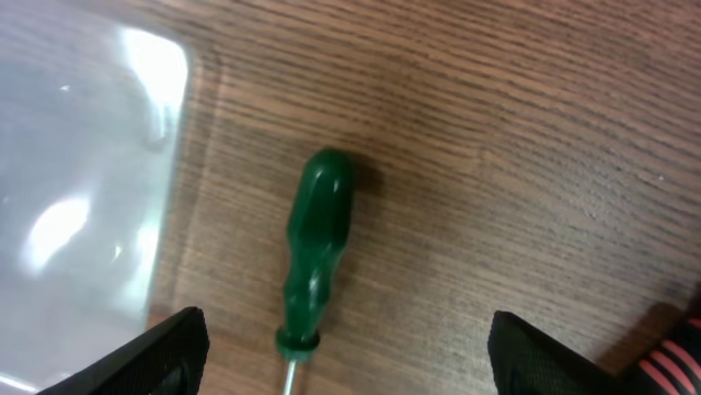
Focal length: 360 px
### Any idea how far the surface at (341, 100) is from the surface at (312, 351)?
8.5cm.

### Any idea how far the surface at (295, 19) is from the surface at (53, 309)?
14.7cm.

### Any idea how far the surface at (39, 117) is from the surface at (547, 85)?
16.8cm.

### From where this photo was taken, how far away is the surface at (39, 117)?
12.3cm.

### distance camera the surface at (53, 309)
14.2cm.

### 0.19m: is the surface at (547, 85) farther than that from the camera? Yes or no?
No.

